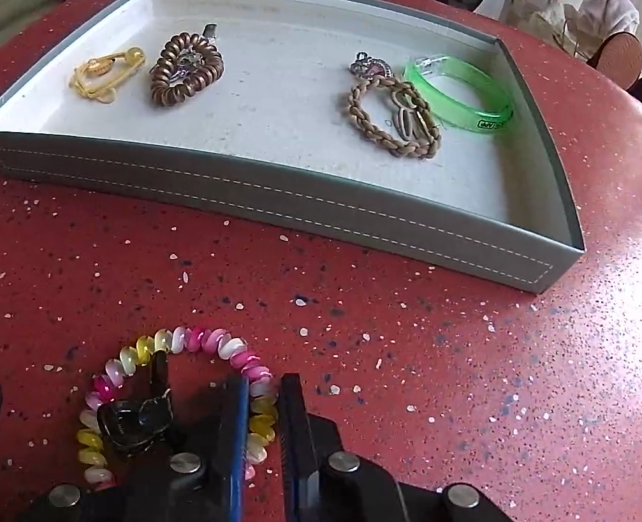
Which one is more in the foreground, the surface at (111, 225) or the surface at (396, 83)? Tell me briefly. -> The closer one is the surface at (111, 225).
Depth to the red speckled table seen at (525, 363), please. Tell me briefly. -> Roughly 14.7 centimeters from the viewpoint.
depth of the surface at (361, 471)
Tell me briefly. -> 7.3 centimeters or so.
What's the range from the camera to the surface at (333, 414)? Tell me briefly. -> Looks like 12.6 centimeters.
